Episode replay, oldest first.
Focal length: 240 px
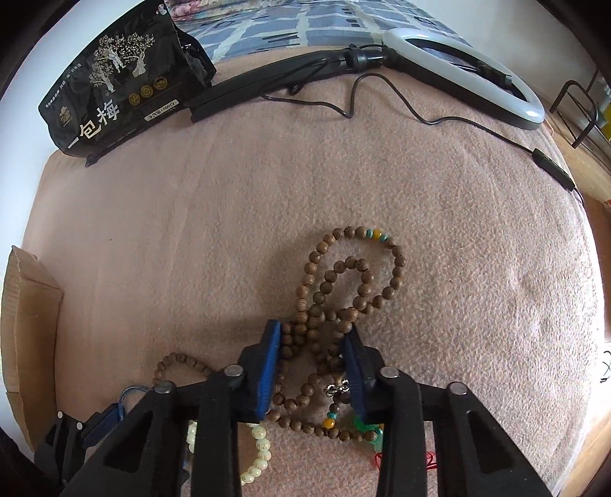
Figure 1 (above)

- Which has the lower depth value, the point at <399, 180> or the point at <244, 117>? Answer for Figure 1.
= point at <399, 180>
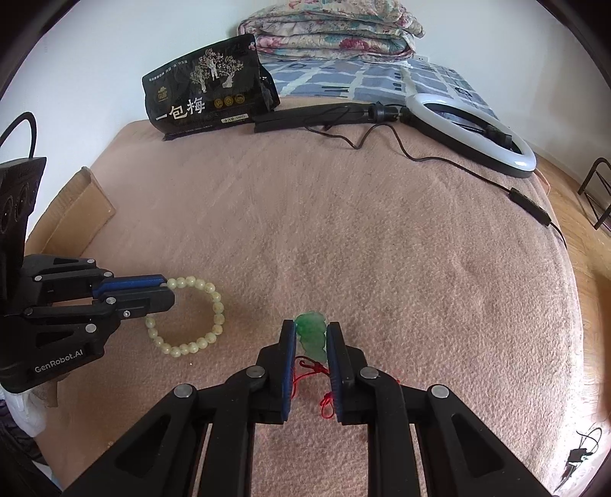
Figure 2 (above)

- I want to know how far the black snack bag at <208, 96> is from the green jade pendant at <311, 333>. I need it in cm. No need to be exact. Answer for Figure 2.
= 38
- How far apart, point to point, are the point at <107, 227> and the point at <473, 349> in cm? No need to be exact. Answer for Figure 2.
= 42
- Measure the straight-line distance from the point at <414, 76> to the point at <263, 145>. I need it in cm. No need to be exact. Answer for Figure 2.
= 66
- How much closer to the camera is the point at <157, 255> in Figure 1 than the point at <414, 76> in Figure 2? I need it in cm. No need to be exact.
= 38
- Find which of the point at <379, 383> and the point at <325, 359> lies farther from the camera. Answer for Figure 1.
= point at <325, 359>
